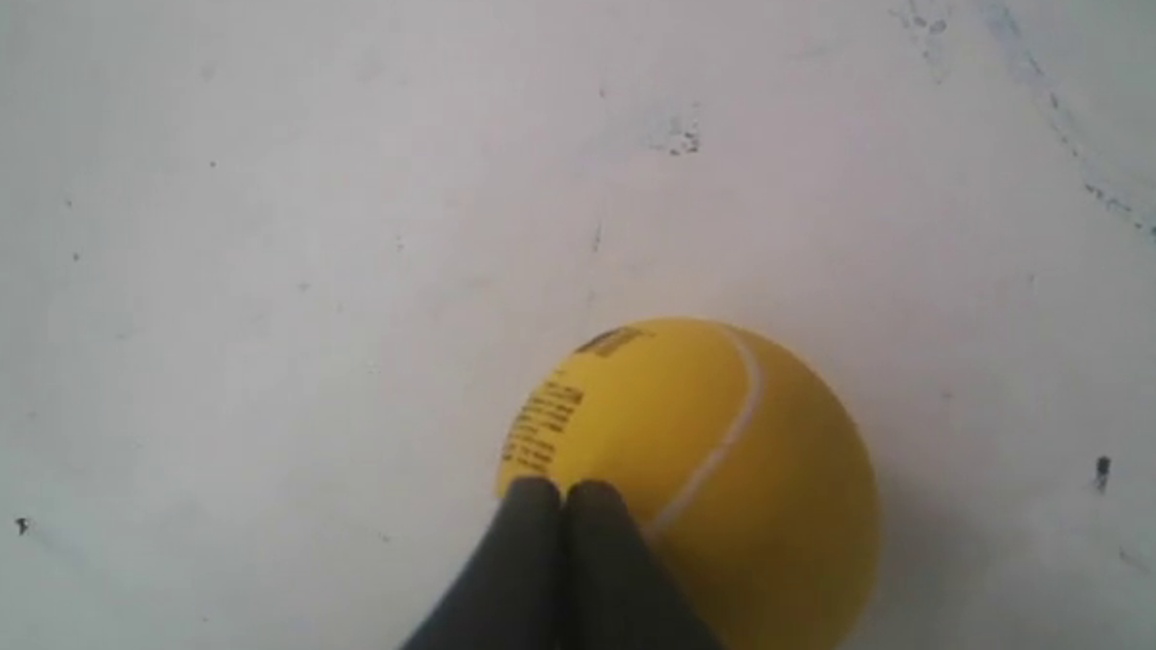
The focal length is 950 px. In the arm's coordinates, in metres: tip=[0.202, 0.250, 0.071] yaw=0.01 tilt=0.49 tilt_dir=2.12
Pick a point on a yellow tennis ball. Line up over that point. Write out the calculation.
Yellow tennis ball: pixel (731, 449)
Where the gripper would land: (642, 489)
Gap right in the image ≈ 0.021 m
Gap up in the image ≈ 0.014 m
Image right, in the arm's axes = (cos(yaw), sin(yaw)) = (cos(0.01), sin(0.01)) = (1.000, 0.010)
Image up, in the arm's axes = (-sin(yaw), cos(yaw)) = (-0.010, 1.000)
Move = gap right × image right + gap up × image up = 0.021 × (1.000, 0.010) + 0.014 × (-0.010, 1.000) = (0.021, 0.014) m
Goal = tip + move = (0.202, 0.250) + (0.021, 0.014) = (0.223, 0.264) m
Length of the move = √(0.021² + 0.014²) = 0.025 m
Lined up before moving (within 0.02 m)? 0.025 ≥ 0.02, so no
